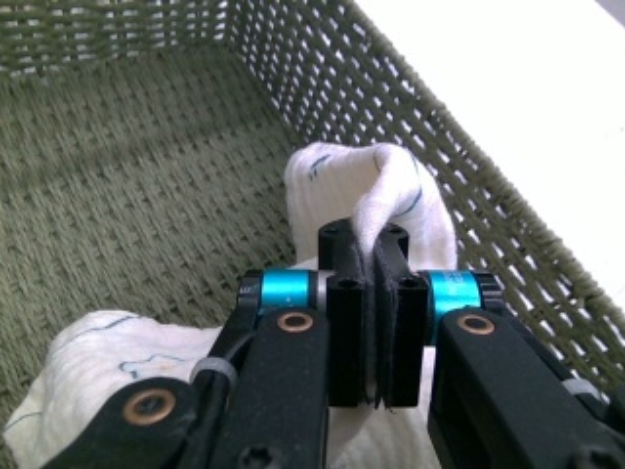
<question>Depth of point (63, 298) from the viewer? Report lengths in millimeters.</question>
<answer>222 millimeters, roughly.</answer>
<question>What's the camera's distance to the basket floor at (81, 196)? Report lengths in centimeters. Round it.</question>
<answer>The camera is 25 centimeters from the basket floor at (81, 196).</answer>
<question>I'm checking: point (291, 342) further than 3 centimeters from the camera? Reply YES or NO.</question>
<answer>YES</answer>
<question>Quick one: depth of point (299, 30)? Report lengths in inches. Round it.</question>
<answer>Maybe 10 inches.</answer>
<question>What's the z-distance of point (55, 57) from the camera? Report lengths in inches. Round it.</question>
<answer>The camera is 11 inches from point (55, 57).</answer>
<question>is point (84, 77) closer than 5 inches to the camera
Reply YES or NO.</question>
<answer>NO</answer>
